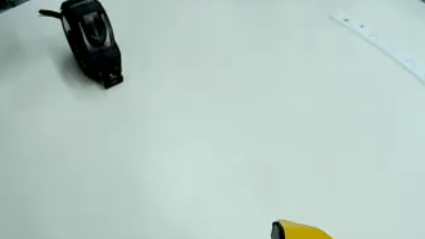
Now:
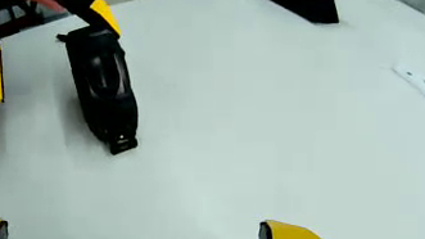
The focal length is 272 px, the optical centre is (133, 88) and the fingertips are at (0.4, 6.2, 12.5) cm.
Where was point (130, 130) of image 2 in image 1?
[117, 70]
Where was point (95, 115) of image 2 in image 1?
[89, 61]
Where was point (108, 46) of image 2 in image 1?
[96, 9]
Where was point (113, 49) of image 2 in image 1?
[100, 11]
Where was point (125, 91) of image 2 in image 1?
[110, 42]
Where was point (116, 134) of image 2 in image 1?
[107, 73]
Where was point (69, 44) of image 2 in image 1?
[65, 12]
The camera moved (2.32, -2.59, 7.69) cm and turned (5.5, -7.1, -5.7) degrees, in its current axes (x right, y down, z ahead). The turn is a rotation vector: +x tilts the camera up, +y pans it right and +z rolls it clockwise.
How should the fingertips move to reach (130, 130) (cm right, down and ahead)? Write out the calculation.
In image 1: (117, 70)
Lens distortion: small
With the camera's turn undone = (117, 70) rotated by (-5.5, 7.1, 5.7) degrees = (151, 96)
Shift in y = 96 − 130 = -34 px
Pixels from centre = 96 − 88 = 8 px
Depth = (focal length × move down − pixels from centre × move ahead) / shift = (272 × (-2.59) − 8 × 7.69) / (-34) = (-704.48 − 61.52) / (-34) = -766 / (-34) = 22.5 cm
Right of the camera = (x − centre x) × depth / focal length = (130 − 133) × 22.5 / 272 = -0.2 cm
Down from the camera = (y − centre y) × depth / focal length = (130 − 88) × 22.5 / 272 = 3.5 cm
From the fingertips = (right, down, depth) − fingertips = (-0.2, 3.5, 22.5) − (0.4, 6.2, 12.5) = (-0.6, -2.7, 10.0) cm
Would the fingertips close on that exact spot? no
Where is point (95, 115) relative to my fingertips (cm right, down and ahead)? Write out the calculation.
In image 1: (89, 61)
Lens distortion: small
With the camera's turn undone = (89, 61) rotated by (-5.5, 7.1, 5.7) degrees = (125, 85)
Shift in x = 125 − 95 = 30 px
Pixels from centre = 125 − 133 = -8 px
Depth = (focal length × move right − pixels from centre × move ahead) / shift = (272 × 2.32 − (-8) × 7.69) / 30 = (631.04 − (-61.52)) / 30 = 692.56 / 30 = 23.1 cm
Right of the camera = (x − centre x) × depth / focal length = (95 − 133) × 23.1 / 272 = -3.2 cm
Down from the camera = (y − centre y) × depth / focal length = (115 − 88) × 23.1 / 272 = 2.3 cm
From the fingertips = (right, down, depth) − fingertips = (-3.2, 2.3, 23.1) − (0.4, 6.2, 12.5) = (-3.6, -3.9, 10.6) cm
Would the fingertips close on that exact spot? no
